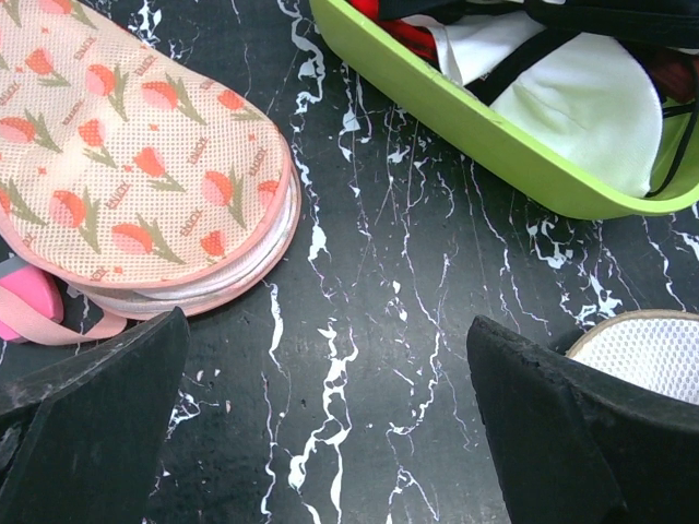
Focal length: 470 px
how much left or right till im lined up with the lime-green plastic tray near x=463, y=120 3.7 in right, approximately.
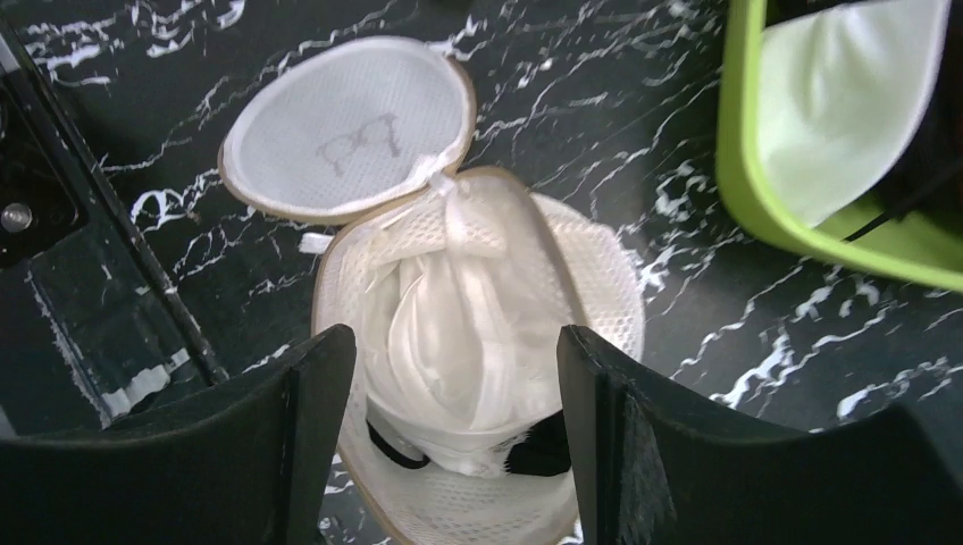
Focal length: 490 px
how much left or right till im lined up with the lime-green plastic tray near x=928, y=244 12.6 in right, approximately.
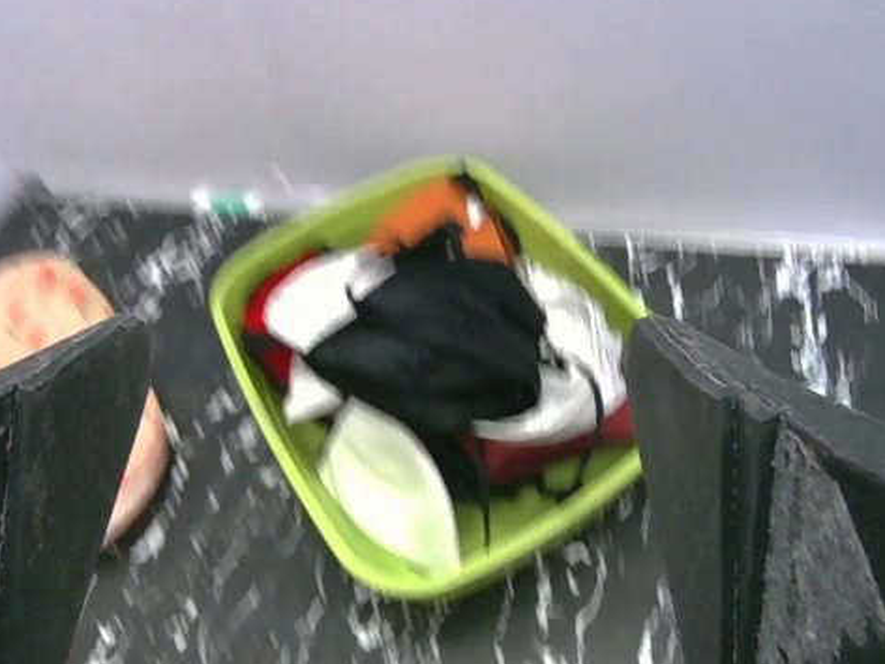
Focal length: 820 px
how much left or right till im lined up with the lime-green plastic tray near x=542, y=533 3.1 in right, approximately.
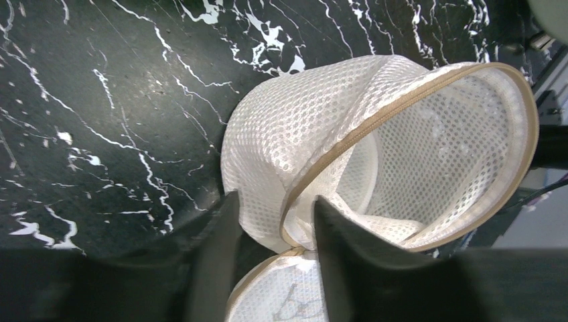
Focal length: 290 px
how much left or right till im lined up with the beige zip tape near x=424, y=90 2.7 in right, approximately.
